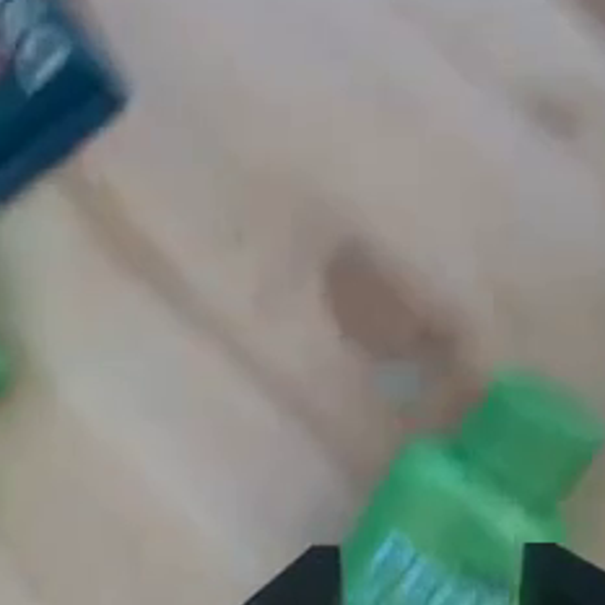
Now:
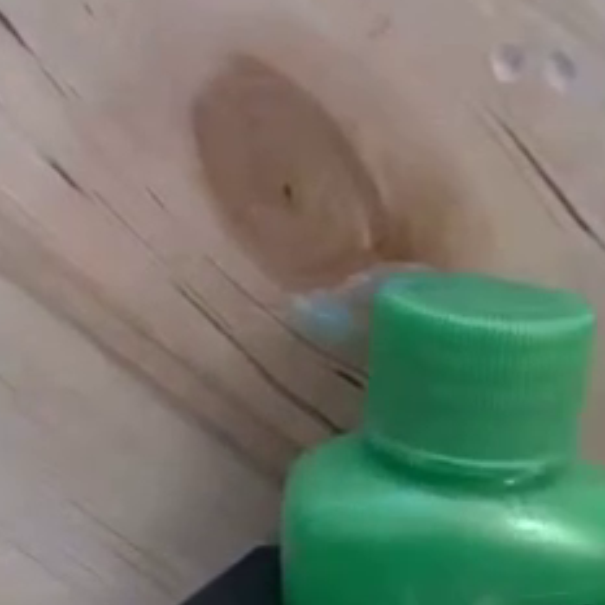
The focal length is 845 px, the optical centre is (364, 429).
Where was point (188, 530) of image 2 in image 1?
[308, 508]
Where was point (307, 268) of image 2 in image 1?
[378, 356]
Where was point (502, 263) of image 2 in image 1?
[484, 355]
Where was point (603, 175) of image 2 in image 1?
[540, 306]
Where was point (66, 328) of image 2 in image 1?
[252, 385]
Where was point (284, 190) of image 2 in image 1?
[366, 313]
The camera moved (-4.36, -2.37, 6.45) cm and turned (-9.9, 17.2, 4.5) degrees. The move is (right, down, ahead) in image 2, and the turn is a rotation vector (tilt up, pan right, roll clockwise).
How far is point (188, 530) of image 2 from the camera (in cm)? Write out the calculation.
In image 1: (308, 508)
Lens distortion: small
With the camera's turn undone = (308, 508) rotated by (9.9, -17.2, -4.5) degrees = (41, 376)
Shift in y = 376 - 530 = -154 px
Pixels from centre = 376 - 429 = -53 px
Depth = (focal length * move down - pixels from centre * move ahead) / shift = (845 * (-2.37) - (-53) * 6.45) / (-154) = (-2002.65 - (-341.85)) / (-154) = -1660.8 / (-154) = 10.8 cm
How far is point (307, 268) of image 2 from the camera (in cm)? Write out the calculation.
In image 1: (378, 356)
Lens distortion: small
With the camera's turn undone = (378, 356) rotated by (9.9, -17.2, -4.5) degrees = (101, 207)
Shift in x = 101 - 307 = -206 px
Pixels from centre = 101 - 364 = -263 px
Depth = (focal length * move right - pixels from centre * move ahead) / shift = (845 * (-4.36) - (-263) * 6.45) / (-206) = (-3684.2 - (-1696.35)) / (-206) = -1987.85 / (-206) = 9.6 cm
